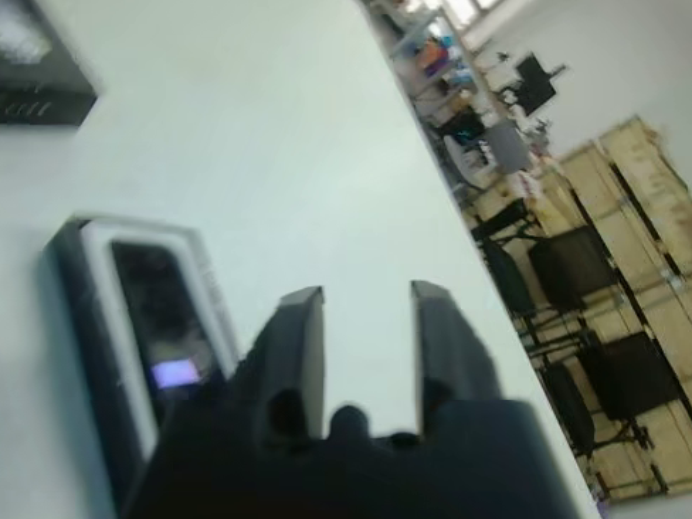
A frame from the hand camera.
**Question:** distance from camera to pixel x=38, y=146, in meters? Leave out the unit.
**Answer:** 0.18

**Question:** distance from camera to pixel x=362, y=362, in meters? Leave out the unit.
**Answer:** 0.27

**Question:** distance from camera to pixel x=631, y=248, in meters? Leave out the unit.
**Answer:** 2.59

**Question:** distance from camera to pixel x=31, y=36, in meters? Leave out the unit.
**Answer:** 0.17

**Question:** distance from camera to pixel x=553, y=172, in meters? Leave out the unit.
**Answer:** 3.02

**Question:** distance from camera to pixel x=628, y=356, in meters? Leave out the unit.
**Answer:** 2.14

